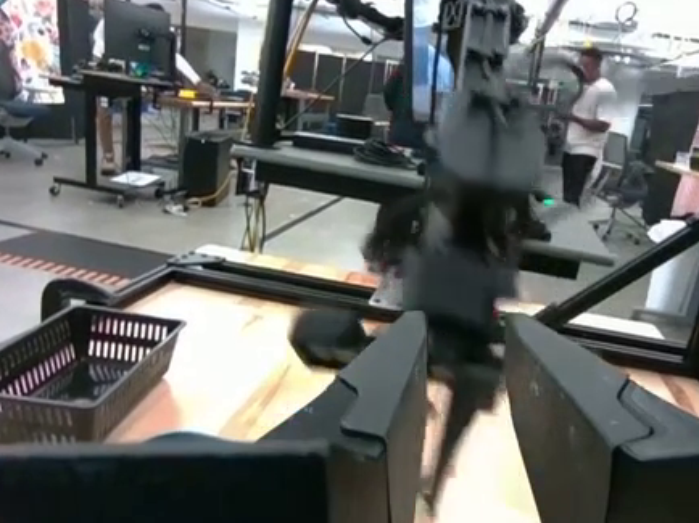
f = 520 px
Which direction and how far sideways to align the fingertips with the black basket at x=20, y=409? A rough figure will do. Just about 12 inches left.
How far forward along the tool axis does the black basket at x=20, y=409 sit relative to the gripper's fingertips? A rough figure will do. Around 8 inches to go.
Tell me whether the hand should shift up or down, as the wrist camera sees it, to point at the black basket at x=20, y=409. Direction: down.
